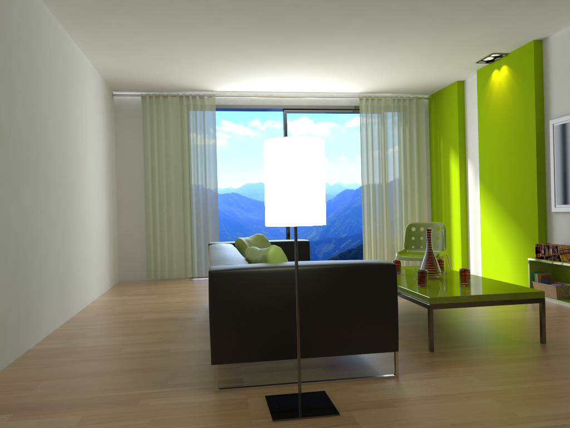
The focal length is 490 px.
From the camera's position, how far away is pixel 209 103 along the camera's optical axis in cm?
698

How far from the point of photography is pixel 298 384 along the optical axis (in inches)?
91.0

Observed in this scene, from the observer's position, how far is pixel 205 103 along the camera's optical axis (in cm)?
694

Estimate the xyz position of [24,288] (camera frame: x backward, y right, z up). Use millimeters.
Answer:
(-3381, -1786, -509)

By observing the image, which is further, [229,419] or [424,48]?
[424,48]

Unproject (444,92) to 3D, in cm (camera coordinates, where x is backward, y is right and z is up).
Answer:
(-709, 229, 175)

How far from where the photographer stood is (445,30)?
4.81 m

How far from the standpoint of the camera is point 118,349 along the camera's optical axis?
3.39 meters

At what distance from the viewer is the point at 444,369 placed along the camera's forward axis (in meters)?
2.78

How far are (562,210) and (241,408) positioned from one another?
159 inches

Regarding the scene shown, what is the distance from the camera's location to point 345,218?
13.5 m

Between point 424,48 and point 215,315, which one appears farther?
point 424,48

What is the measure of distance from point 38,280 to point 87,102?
238 centimetres

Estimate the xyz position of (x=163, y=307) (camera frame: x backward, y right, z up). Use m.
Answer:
(-4.86, -1.20, -0.92)

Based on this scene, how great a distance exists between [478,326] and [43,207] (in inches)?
137

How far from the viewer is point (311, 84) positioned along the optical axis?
6.74 m

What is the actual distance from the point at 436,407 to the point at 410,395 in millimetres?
171

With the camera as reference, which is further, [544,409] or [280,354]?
[280,354]

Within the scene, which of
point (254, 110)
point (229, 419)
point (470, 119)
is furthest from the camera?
point (254, 110)

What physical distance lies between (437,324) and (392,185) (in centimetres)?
375

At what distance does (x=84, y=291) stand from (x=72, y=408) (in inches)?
112

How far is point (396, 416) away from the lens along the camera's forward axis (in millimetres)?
2179

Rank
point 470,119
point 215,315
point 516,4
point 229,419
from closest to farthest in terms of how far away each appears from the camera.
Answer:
1. point 229,419
2. point 215,315
3. point 516,4
4. point 470,119
